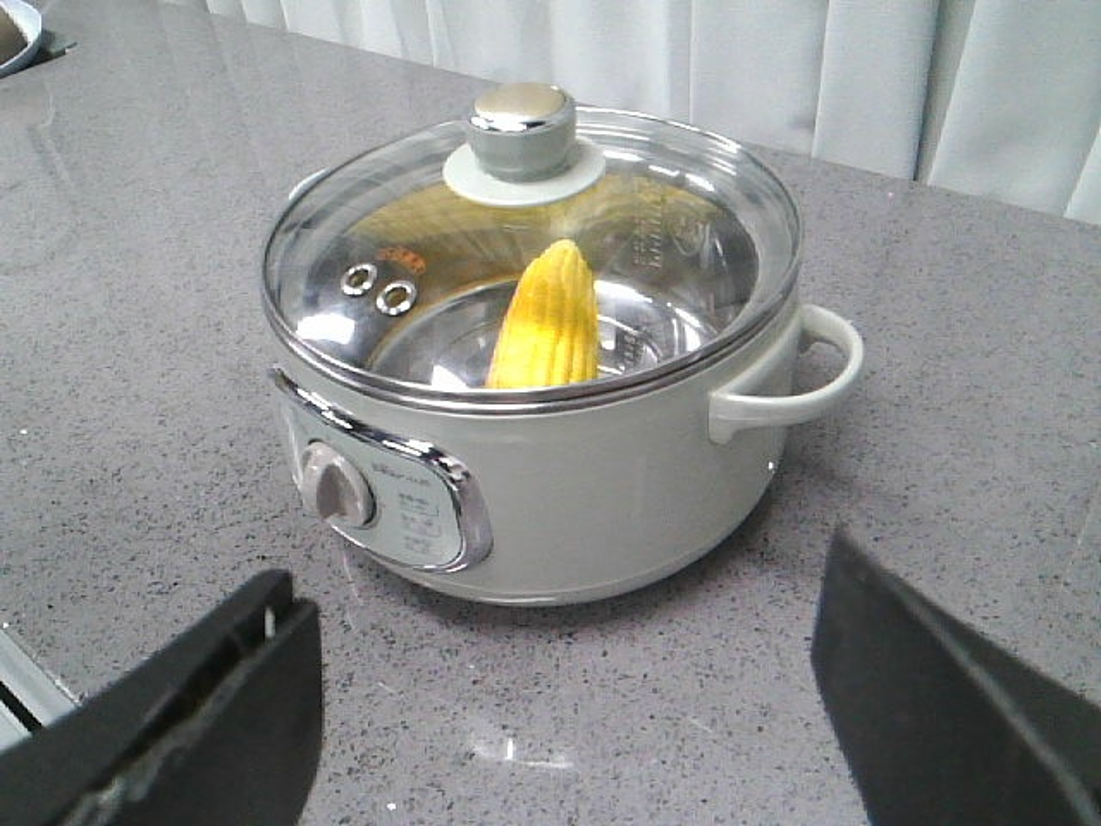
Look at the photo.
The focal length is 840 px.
Q1. Is the knob at (334,489)'s width bigger than 3 inches? Return JSON.
A1. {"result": false}

Q2. which one is more distant the corn at (547,343) or the knob at (334,489)
Return JSON.
A2. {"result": "corn"}

